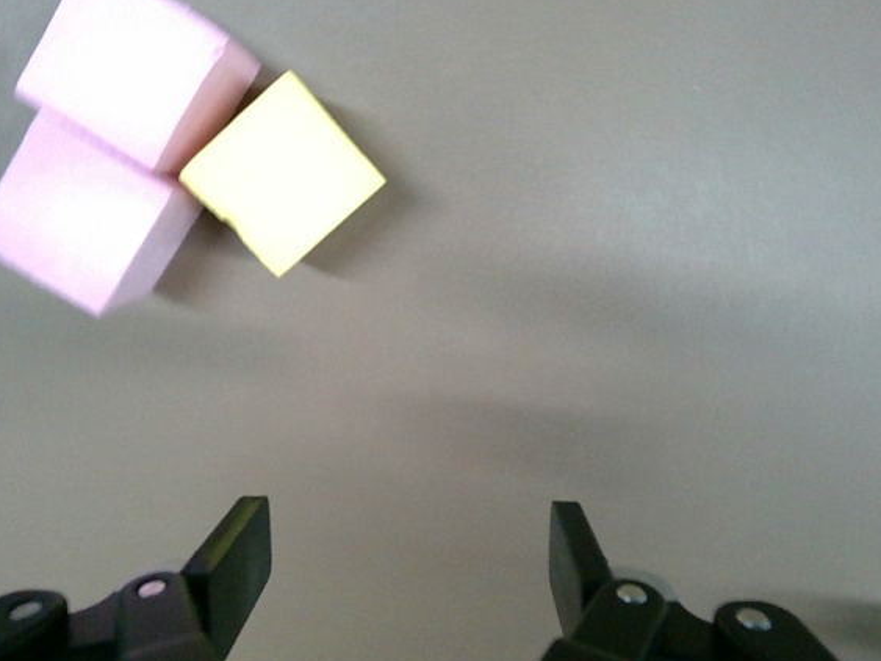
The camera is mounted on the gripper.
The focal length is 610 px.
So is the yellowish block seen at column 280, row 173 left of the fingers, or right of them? Left.
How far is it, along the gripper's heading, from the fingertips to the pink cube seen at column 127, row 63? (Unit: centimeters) 9.0 cm.
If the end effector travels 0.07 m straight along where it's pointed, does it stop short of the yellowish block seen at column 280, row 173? Yes.
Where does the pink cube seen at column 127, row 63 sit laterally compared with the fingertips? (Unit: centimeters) Left by 11.8 cm.
